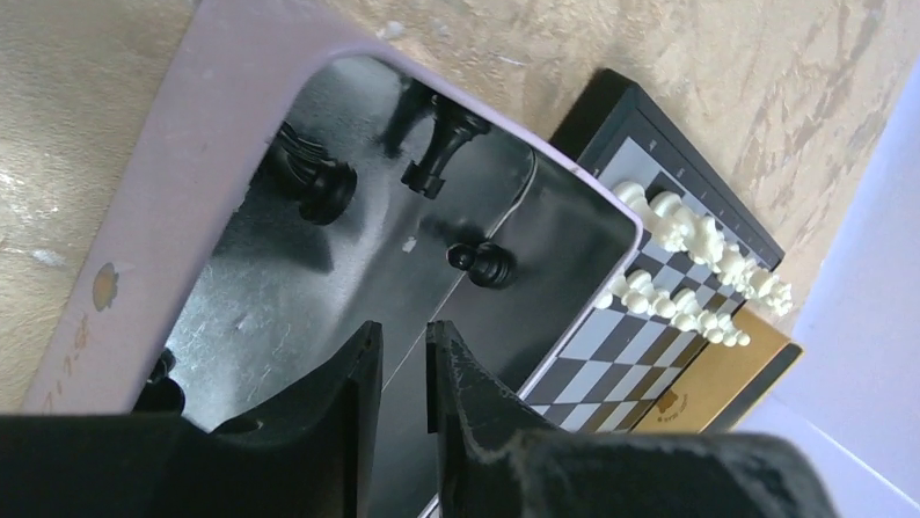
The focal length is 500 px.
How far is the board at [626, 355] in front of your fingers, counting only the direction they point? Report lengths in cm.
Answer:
6.6
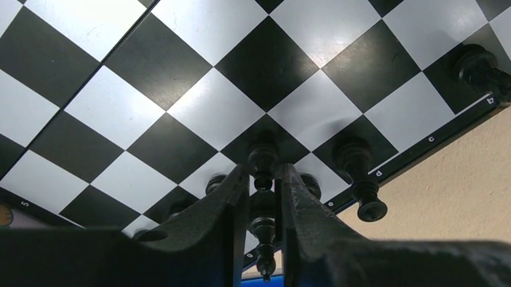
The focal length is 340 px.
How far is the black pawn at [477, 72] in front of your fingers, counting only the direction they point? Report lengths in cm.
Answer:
2.3
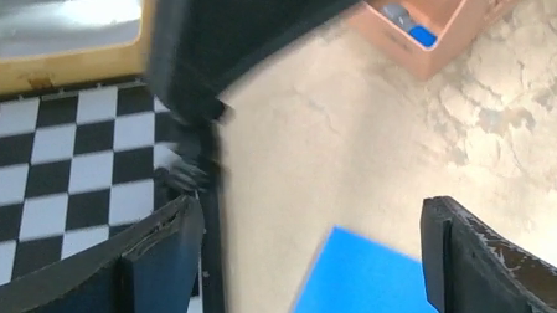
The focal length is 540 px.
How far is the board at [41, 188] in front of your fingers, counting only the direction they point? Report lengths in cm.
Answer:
14.9
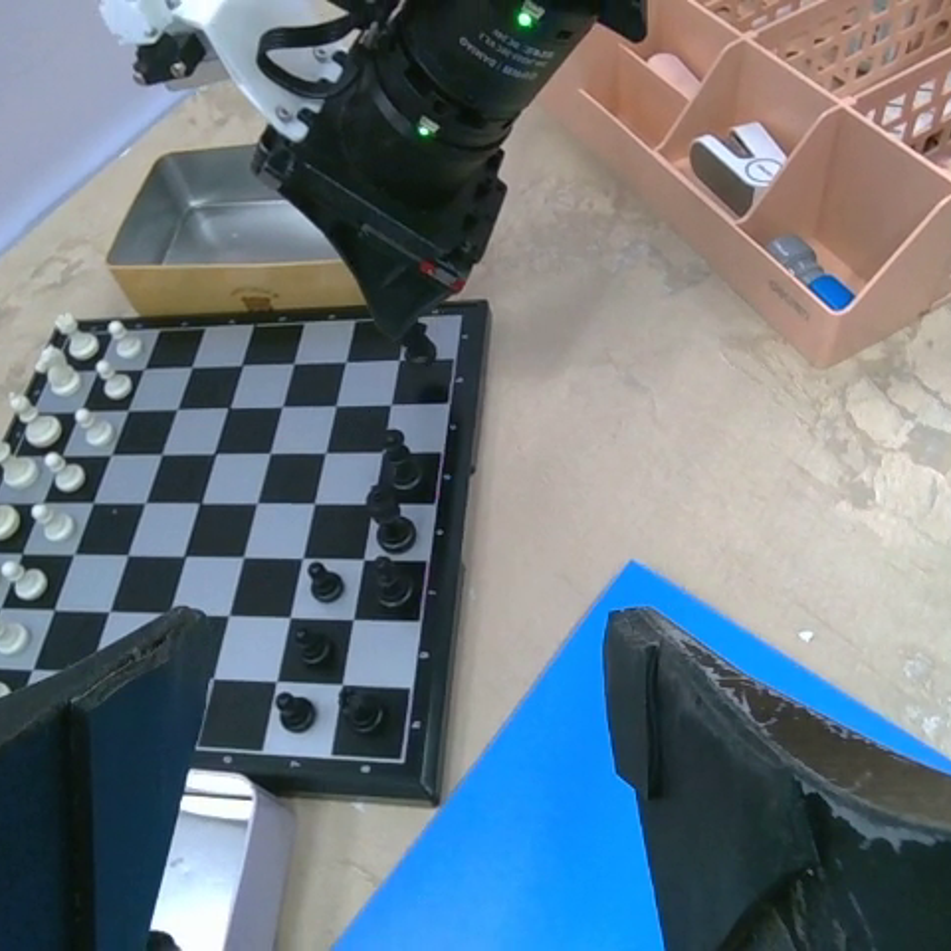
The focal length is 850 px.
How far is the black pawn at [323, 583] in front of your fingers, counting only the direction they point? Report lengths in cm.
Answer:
15.5
